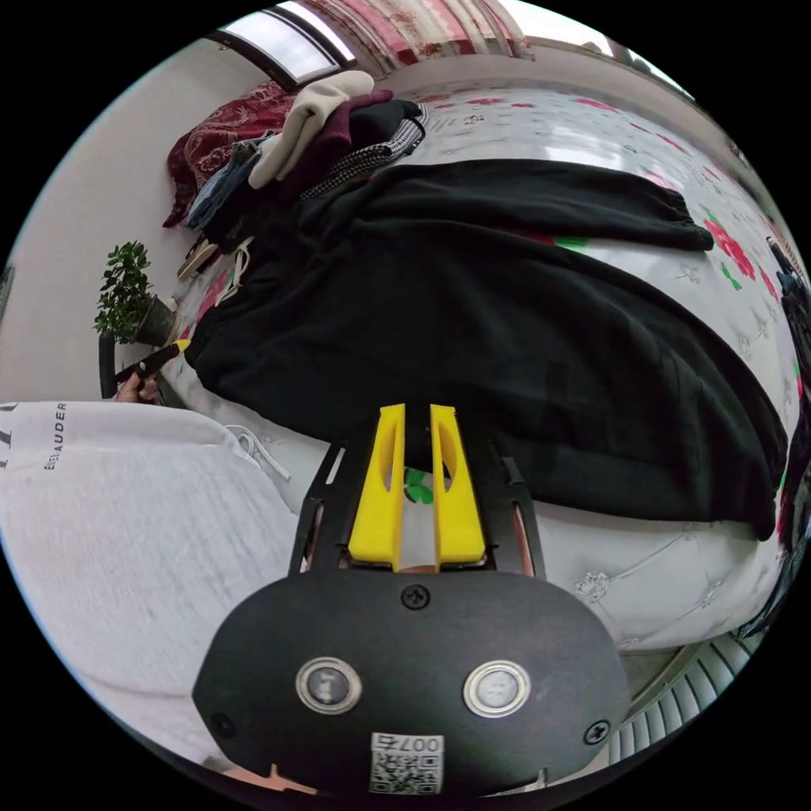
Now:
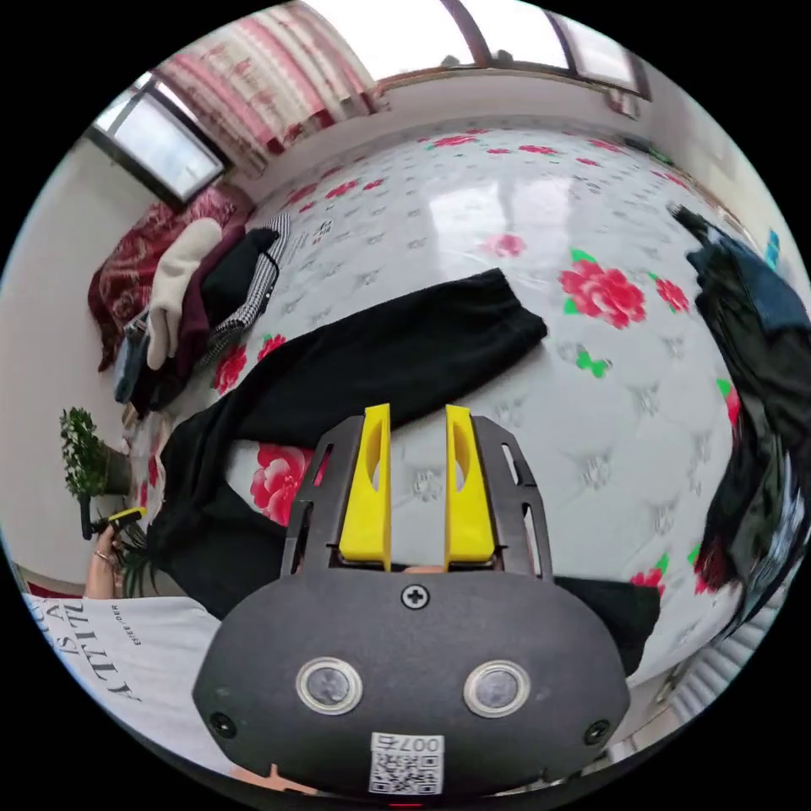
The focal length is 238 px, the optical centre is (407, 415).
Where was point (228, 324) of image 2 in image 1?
[371, 150]
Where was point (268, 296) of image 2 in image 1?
[415, 145]
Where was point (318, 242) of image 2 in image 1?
[472, 124]
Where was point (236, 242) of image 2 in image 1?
[384, 99]
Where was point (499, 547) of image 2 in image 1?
on the gripper
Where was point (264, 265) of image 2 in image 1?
[410, 126]
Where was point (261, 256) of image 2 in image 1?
[406, 119]
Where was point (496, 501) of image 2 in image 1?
on the gripper
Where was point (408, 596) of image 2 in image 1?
on the gripper
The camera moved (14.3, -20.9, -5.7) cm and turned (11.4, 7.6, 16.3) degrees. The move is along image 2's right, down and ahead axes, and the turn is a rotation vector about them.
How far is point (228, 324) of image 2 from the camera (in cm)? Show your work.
Same point in image 1: (371, 150)
Lens distortion: too large to triangulate
Estimated depth ≈ 41.0 cm
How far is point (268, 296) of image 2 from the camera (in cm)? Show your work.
Same point in image 1: (415, 145)
Lens distortion: too large to triangulate
Estimated depth ≈ 47.2 cm
